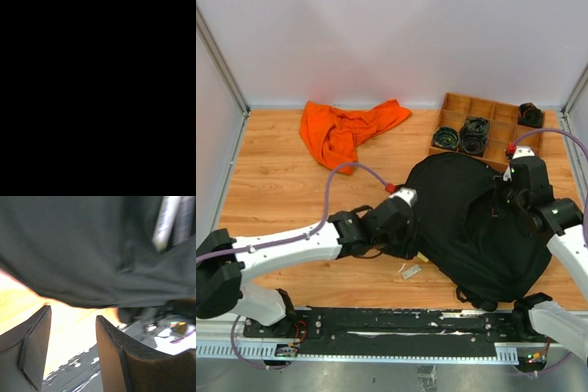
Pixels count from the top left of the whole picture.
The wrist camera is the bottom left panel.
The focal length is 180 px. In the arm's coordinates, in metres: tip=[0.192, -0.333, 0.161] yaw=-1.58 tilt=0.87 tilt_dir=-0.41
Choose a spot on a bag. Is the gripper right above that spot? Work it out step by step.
Bag: at (72, 249)
Spot straight below the gripper: (34, 298)
Error right in the picture ~ 0.017 m
Error up in the picture ~ 0.063 m
Picture right, in the arm's axes = (cos(yaw), sin(yaw)) = (cos(-1.58), sin(-1.58)) = (-0.009, -1.000)
Picture up, in the arm's axes = (-sin(yaw), cos(yaw)) = (1.000, -0.009)
Move = error right * picture right + error up * picture up = 0.017 * (-0.009, -1.000) + 0.063 * (1.000, -0.009) = (0.063, -0.018) m
New position = tip + move = (0.192, -0.333) + (0.063, -0.018) = (0.255, -0.351) m
Length of the move = sqrt(0.063**2 + (-0.018)**2) = 0.066 m
Lined up (within 0.02 m)? 0.066 >= 0.02, so no
